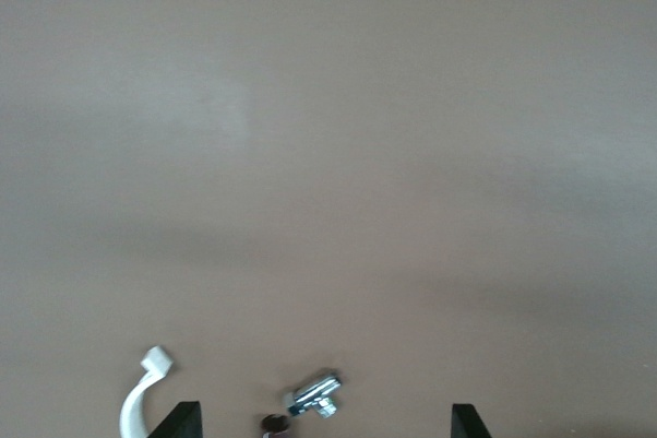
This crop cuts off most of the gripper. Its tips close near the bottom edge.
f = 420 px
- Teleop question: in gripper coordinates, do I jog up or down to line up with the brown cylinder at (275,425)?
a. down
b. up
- a. down
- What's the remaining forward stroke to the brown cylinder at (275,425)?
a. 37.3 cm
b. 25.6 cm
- b. 25.6 cm
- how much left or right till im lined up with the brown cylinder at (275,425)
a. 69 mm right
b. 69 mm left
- b. 69 mm left
